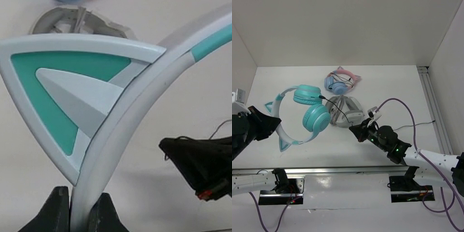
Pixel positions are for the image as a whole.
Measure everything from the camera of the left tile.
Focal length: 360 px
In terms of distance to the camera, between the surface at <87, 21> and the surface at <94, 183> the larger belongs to the surface at <87, 21>.
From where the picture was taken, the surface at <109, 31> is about 24.6 inches away.
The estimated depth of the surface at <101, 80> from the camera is 4.6 inches.
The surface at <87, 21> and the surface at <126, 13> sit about 5.6 inches from each other.
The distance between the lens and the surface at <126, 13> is 30.4 inches.
